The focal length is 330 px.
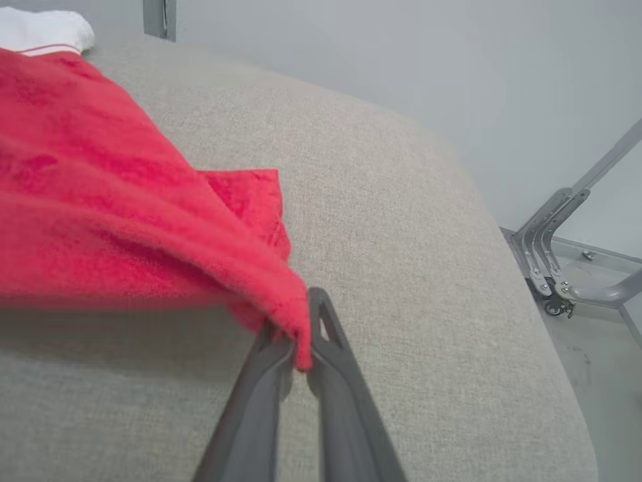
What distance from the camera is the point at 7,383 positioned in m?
0.12

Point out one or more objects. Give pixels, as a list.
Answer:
- garment (65,194)

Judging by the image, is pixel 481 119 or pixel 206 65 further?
pixel 481 119

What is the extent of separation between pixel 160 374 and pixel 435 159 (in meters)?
0.35

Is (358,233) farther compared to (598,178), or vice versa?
(598,178)

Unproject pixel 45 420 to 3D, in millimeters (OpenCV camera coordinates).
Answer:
(-114, 74, 119)

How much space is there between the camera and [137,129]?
20.9 centimetres

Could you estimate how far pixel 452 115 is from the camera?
77.5 cm

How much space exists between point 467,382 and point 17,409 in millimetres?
229

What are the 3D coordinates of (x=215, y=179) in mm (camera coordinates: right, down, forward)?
(-69, -41, 215)

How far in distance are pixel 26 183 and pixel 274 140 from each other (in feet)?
0.60

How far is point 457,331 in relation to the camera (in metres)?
0.22

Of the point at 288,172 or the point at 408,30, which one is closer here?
the point at 288,172

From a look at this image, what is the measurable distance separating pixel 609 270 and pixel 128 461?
1.48 meters

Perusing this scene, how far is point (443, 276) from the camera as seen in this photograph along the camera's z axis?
0.832ft

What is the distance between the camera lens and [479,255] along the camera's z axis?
0.29 meters

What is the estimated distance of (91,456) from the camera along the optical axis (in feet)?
0.39

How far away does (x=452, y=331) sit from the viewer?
0.22 m
